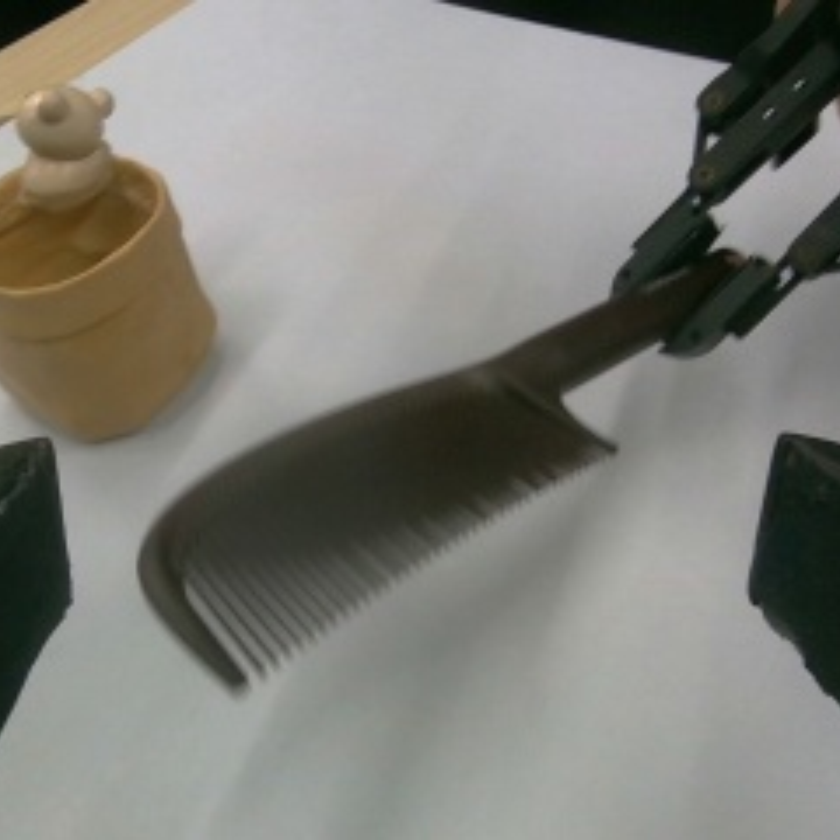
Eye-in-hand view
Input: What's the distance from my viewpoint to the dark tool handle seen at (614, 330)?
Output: 8.5 inches
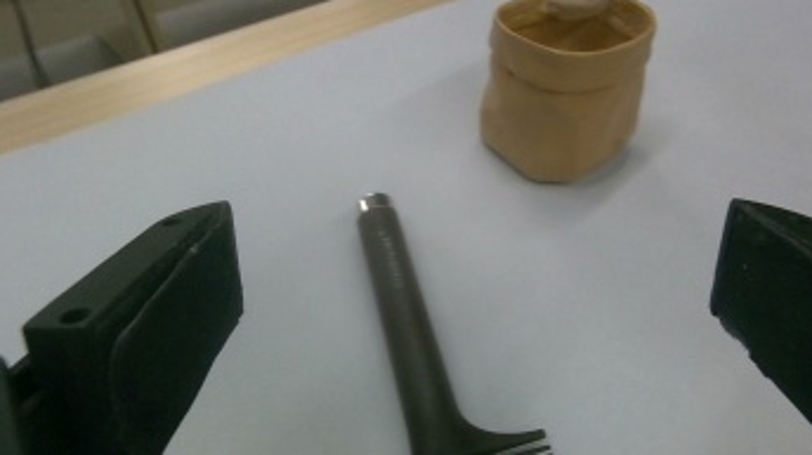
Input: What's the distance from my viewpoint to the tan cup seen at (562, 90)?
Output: 8.8 inches
